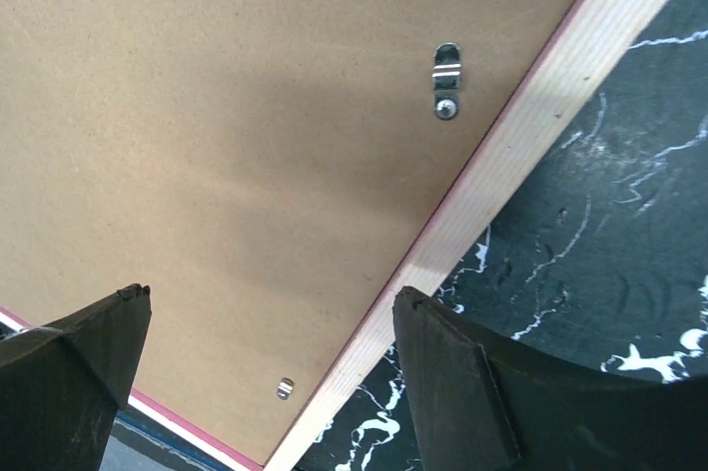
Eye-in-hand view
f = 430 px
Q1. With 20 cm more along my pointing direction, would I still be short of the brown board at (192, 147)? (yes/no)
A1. No.

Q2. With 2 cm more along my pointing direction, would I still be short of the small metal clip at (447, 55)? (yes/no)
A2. Yes.

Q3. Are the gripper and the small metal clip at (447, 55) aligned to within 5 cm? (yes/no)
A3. No.

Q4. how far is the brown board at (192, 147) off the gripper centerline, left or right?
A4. About 35 mm to the left.

